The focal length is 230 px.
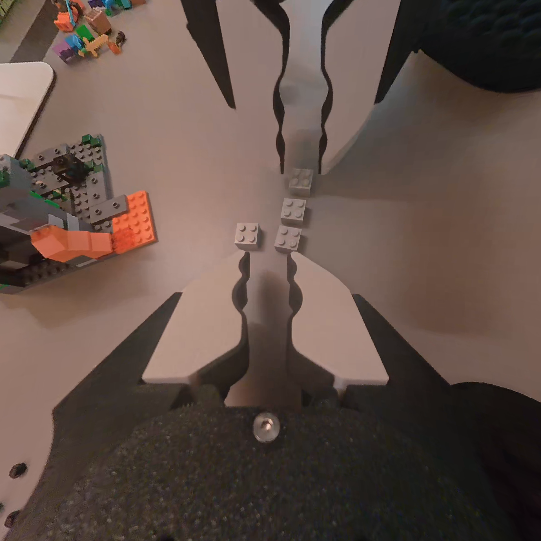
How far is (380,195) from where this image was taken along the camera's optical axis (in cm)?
16.5

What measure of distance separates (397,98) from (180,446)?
25.3cm

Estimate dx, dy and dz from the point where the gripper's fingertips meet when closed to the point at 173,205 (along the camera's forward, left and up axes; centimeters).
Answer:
(4.4, 7.9, 4.4)

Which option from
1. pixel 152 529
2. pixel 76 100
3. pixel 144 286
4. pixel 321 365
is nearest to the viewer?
pixel 152 529

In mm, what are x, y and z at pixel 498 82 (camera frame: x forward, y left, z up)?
(168, -169, 140)

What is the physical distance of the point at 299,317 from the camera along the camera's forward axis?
8.2 cm

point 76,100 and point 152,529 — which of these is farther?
point 76,100

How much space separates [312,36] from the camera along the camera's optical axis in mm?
214

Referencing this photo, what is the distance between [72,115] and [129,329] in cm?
23.3

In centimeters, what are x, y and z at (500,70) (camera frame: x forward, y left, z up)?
(16.5, -16.7, 14.5)

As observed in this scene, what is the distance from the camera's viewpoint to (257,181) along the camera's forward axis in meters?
0.182

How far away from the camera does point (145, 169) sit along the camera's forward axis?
201 mm

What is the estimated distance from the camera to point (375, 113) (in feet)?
0.601

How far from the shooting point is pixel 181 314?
3.23 inches

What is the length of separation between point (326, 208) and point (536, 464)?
0.550 feet

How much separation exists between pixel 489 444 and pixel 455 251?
0.105 metres

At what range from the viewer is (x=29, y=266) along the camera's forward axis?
0.186 metres

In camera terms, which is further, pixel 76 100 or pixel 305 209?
pixel 76 100

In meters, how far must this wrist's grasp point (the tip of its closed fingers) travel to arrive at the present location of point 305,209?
0.054

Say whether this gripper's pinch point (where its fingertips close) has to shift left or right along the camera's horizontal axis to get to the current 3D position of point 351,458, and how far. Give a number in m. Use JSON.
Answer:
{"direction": "right", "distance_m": 0.017}

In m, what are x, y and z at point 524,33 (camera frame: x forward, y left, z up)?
(0.160, -0.180, 0.167)

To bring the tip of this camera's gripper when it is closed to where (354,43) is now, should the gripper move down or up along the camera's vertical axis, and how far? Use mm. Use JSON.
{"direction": "up", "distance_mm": 85}

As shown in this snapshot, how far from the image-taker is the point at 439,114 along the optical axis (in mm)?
175

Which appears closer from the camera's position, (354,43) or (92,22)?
(354,43)

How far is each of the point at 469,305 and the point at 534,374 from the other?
0.150ft

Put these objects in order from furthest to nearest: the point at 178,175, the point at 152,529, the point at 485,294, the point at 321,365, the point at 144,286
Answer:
the point at 178,175, the point at 144,286, the point at 485,294, the point at 321,365, the point at 152,529

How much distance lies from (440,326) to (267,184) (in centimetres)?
15.4
